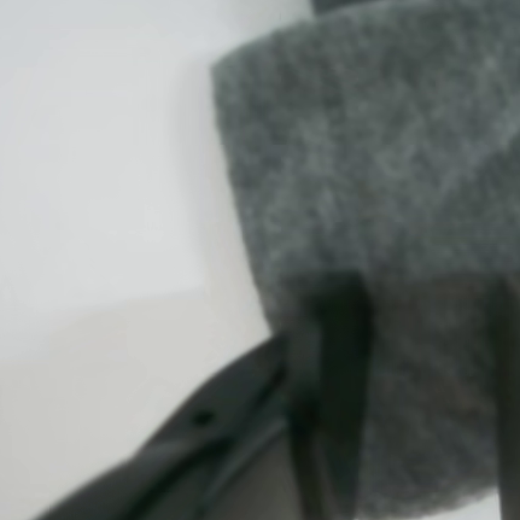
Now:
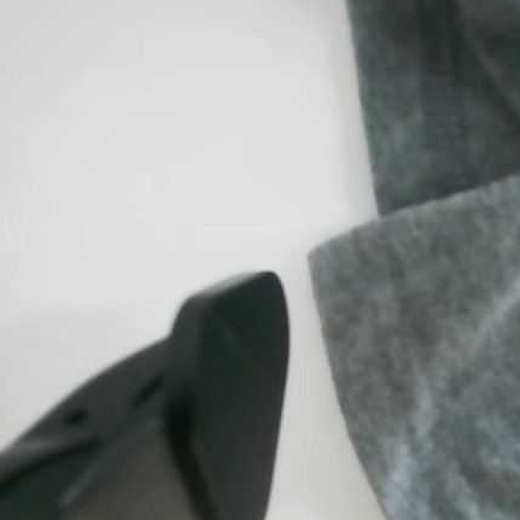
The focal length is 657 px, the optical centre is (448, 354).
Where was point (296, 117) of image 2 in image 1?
out of view
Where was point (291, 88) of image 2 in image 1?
out of view
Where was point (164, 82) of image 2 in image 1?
out of view
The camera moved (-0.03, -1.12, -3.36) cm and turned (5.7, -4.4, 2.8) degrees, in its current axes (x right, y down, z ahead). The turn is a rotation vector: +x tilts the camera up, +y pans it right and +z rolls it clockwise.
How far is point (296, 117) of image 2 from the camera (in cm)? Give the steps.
Same point in image 1: out of view, so can't triangulate
Depth ≈ 13.5 cm
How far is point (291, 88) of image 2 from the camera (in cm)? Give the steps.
Same point in image 1: out of view, so can't triangulate
Depth ≈ 13.4 cm
